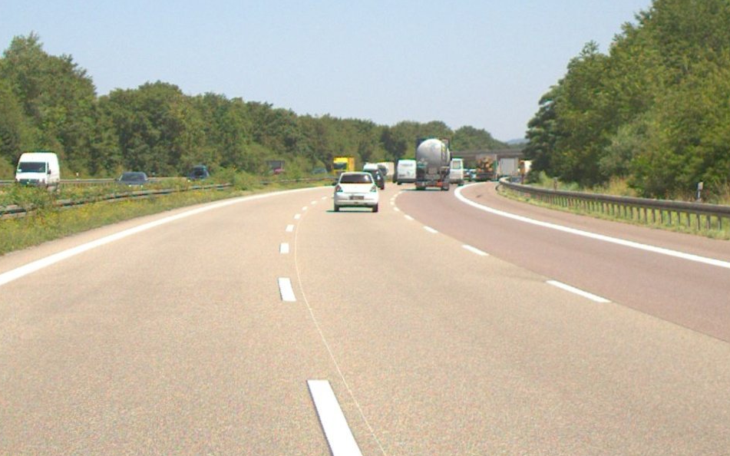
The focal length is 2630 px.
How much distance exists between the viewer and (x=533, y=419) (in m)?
16.6

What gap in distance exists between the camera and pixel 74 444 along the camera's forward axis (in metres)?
14.7

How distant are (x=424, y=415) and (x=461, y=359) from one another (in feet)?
15.8

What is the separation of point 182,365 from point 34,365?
1163mm

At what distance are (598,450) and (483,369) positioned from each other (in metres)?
5.81

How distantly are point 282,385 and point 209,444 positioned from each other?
13.7 ft

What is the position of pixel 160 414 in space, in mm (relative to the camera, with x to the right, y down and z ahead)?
(-1302, 1173, 16671)

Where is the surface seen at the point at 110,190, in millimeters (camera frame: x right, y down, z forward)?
(-7724, -1126, 79649)

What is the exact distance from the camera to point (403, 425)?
16.1m

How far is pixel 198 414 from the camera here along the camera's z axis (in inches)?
662

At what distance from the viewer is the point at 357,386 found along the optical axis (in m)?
19.1

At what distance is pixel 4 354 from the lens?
2175cm

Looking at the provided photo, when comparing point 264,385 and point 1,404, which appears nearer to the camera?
point 1,404

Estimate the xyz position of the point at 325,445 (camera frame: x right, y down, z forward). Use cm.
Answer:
(-23, 123, 1494)

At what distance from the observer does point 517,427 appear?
16.2 metres

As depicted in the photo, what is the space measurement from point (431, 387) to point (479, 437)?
3.50 meters

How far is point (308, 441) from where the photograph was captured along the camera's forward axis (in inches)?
596

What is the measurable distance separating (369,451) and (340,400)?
318 centimetres

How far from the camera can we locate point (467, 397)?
60.0 feet
